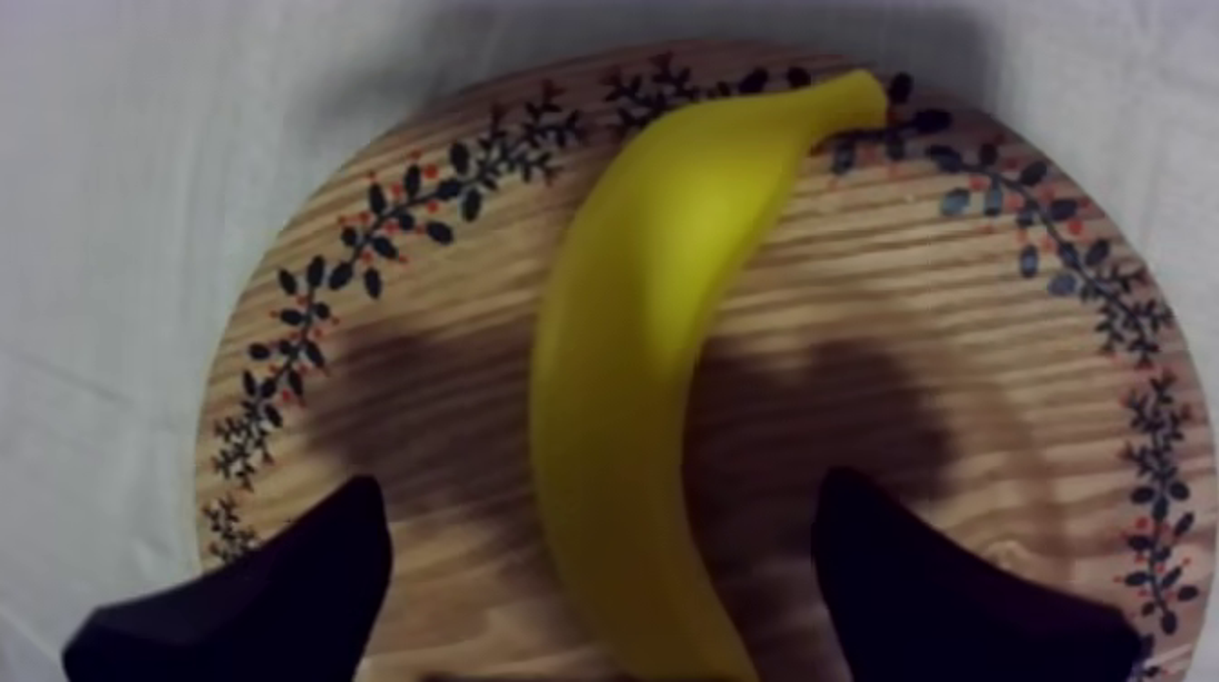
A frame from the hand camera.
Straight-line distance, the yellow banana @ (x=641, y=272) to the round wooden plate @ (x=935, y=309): 7.0 cm.
